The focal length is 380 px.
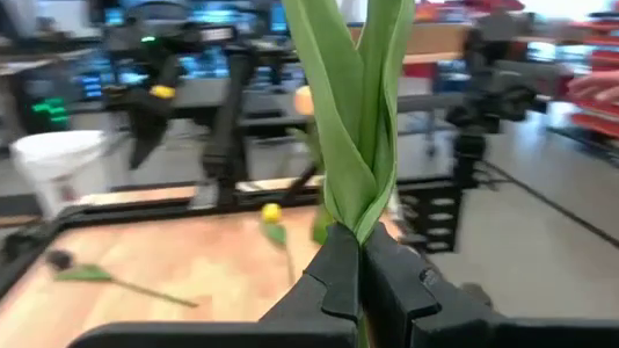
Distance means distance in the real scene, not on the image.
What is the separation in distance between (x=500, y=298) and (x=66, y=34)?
557.2cm

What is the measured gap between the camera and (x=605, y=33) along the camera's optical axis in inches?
133.07

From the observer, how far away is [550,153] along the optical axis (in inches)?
146.76

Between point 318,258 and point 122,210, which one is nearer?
point 318,258

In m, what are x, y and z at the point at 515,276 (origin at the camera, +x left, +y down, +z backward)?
(-1.124, 0.561, -2.007)

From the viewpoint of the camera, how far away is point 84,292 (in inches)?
25.25

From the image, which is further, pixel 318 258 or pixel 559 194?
pixel 559 194

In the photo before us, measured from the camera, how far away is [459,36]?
288.9 cm

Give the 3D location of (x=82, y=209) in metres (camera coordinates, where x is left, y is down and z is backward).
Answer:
(0.540, 0.085, -0.899)

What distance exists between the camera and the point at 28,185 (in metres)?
3.449

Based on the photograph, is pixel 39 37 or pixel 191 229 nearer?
pixel 191 229

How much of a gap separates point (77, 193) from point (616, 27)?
15.092ft

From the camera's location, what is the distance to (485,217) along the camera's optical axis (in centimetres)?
261.4

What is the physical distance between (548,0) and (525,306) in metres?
3.685

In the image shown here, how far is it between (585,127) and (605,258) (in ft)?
7.059

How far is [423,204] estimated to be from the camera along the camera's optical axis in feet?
3.177

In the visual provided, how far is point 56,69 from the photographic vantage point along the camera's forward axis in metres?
4.594
